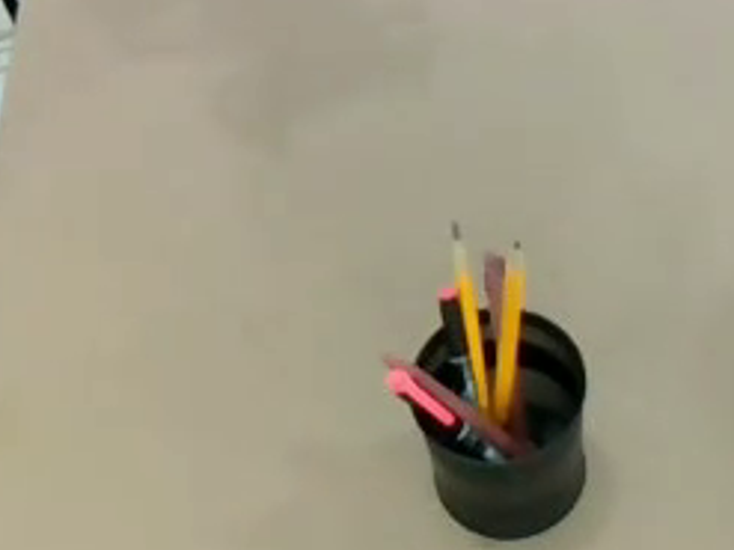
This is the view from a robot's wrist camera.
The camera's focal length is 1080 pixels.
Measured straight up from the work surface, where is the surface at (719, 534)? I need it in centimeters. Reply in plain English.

The surface at (719, 534) is 0.0 cm above the work surface.

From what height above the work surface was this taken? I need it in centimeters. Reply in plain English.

The lens's height over the work surface is 53.3 cm.

